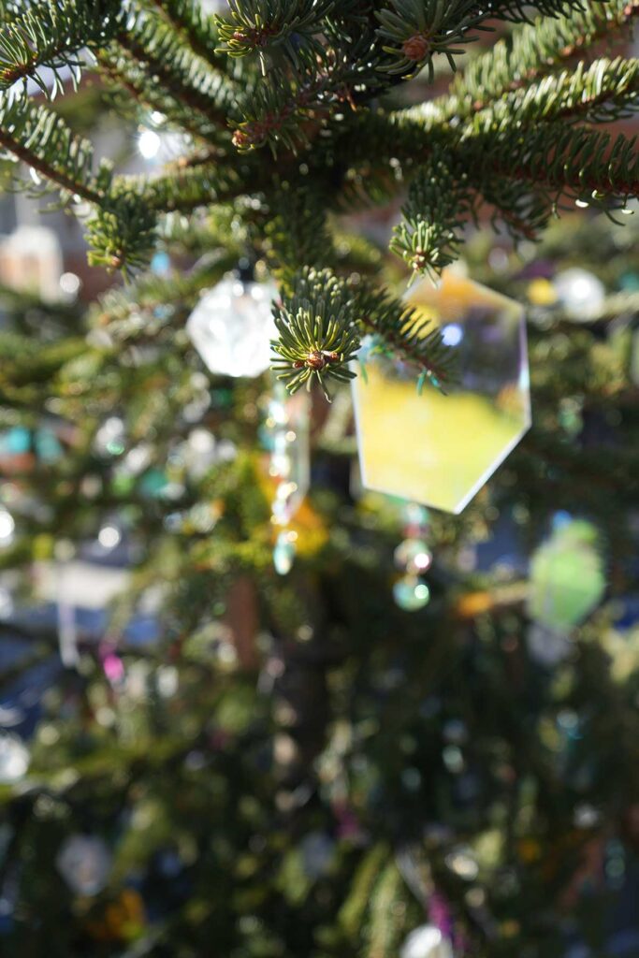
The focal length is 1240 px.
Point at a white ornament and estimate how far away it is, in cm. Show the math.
Position in the image: (234, 327)
Edge pixels: (227, 374), (241, 282)
Size in pixels = sqrt((241 - 227)^2 + (374 - 282)^2) = 93 px
Actual size: about 4.1 cm
Distance = focal length * actual size / size in pixels = 1240 * 4.1 / 93 = 54.7 cm
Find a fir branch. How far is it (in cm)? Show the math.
Position in the image: (341, 327)
Edge pixels: (277, 322), (451, 351)
Size in pixels = sqrt((451 - 277)^2 + (351 - 322)^2) = 176 px
Actual size: about 6.0 cm
Distance = focal length * actual size / size in pixels = 1240 * 6.0 / 176 = 42.3 cm
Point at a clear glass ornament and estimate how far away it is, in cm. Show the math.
Position in the image: (450, 422)
Edge pixels: (402, 496), (492, 291)
Size in pixels = sqrt((492 - 402)^2 + (496 - 291)^2) = 224 px
Actual size: about 9.0 cm
Distance = focal length * actual size / size in pixels = 1240 * 9.0 / 224 = 49.8 cm
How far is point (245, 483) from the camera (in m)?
0.657
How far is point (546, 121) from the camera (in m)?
0.451
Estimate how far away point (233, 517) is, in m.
0.647
